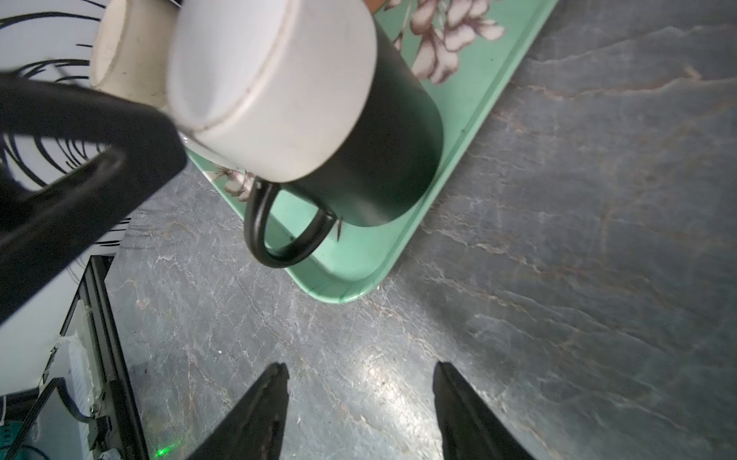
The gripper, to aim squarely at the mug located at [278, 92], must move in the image up.
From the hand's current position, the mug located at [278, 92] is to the left.
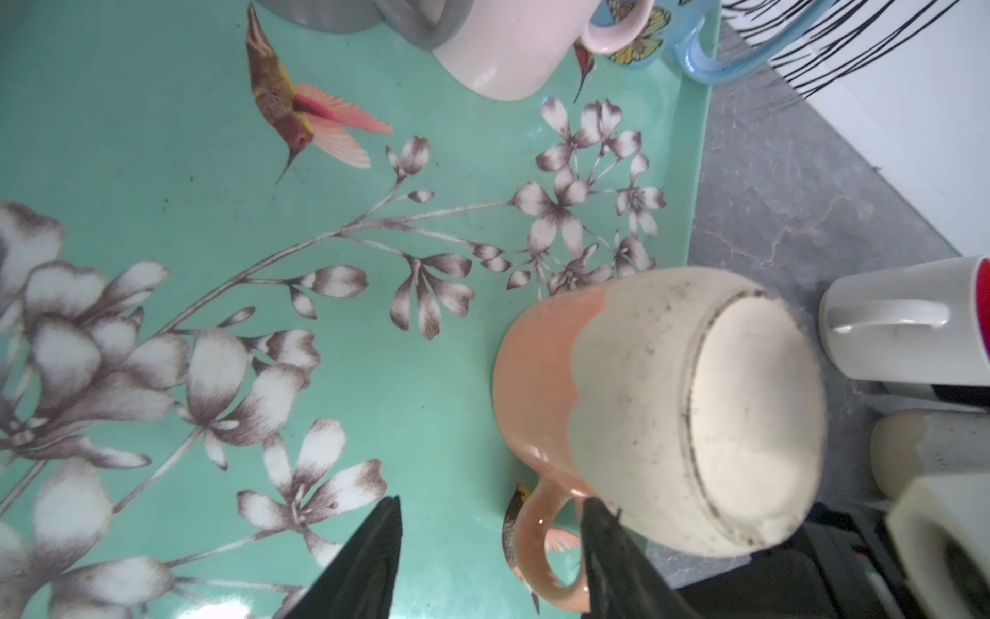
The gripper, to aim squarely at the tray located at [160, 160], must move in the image up.
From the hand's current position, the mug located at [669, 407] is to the right.
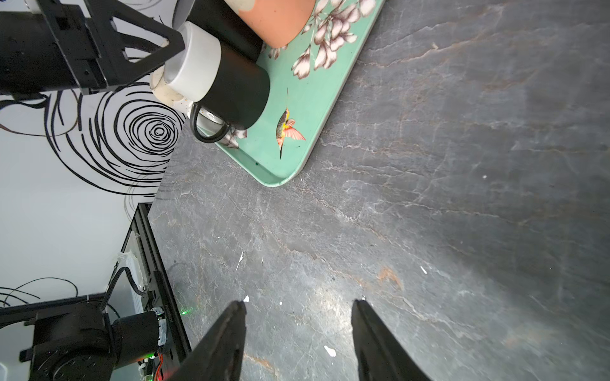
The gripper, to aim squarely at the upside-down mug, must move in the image up.
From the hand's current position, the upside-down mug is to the left.
